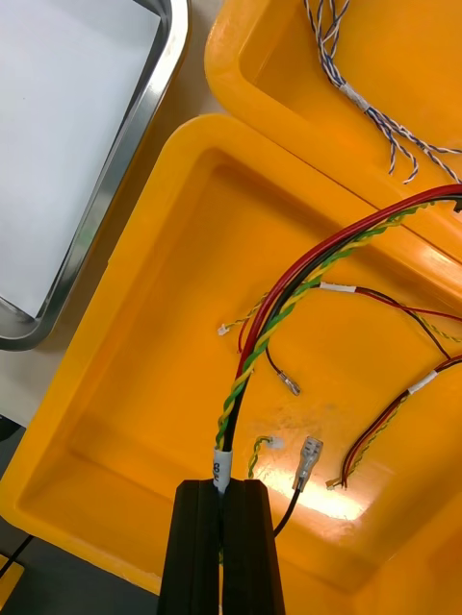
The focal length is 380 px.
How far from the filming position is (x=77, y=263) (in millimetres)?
240

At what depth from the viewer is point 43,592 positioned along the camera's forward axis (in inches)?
50.93

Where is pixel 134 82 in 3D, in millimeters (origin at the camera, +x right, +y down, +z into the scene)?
(-53, -136, 227)

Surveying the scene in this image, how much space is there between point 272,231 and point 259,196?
24 millimetres

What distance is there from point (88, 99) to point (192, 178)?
0.341ft

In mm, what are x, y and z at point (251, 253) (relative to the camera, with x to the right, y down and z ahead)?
(19, -36, 256)

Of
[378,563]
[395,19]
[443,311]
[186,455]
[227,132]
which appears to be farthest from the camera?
[378,563]

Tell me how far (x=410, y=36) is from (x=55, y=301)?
263 millimetres

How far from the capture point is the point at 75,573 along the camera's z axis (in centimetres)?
125.4

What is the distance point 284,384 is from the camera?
0.286 meters

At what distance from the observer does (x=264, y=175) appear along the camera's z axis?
0.590 feet

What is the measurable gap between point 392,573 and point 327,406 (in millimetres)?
177

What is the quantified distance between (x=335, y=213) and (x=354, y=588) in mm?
355

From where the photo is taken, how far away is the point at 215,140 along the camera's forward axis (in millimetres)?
175

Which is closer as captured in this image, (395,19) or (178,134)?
(178,134)

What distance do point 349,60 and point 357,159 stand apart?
0.277 feet

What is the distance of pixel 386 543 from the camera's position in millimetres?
331

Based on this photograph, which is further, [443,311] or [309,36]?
[443,311]

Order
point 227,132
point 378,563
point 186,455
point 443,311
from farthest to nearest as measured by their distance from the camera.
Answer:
1. point 378,563
2. point 186,455
3. point 443,311
4. point 227,132

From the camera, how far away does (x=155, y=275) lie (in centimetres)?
26.5

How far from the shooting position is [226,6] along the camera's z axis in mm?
158

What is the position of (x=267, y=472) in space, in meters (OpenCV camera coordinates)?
(0.037, 0.137, 0.314)

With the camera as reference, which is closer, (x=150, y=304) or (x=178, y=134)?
(x=178, y=134)
